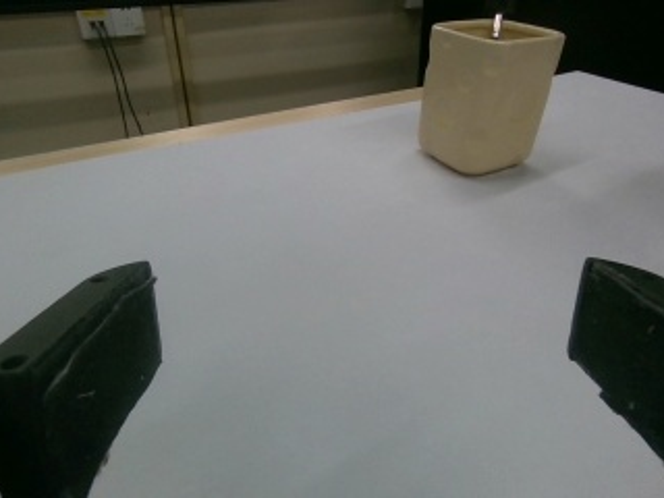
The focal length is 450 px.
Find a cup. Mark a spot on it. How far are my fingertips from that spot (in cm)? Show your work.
Where the fingertips would meet: pixel (358, 279), depth ≈ 11.4 cm
Cup: pixel (488, 75), depth ≈ 32.9 cm
Forward = object depth − fingertip depth = 32.9 − 11.4 = 21.5 cm
Right of the fingertips ≈ 11.4 cm
Down from the fingertips ≈ -13.5 cm
Distance = √(forward² + right² + down²) = √(21.5² + 11.4² + (-13.5)²) = 27.8 cm
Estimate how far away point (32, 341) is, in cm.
6.3
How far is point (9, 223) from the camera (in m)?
0.320
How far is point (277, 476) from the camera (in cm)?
17.4
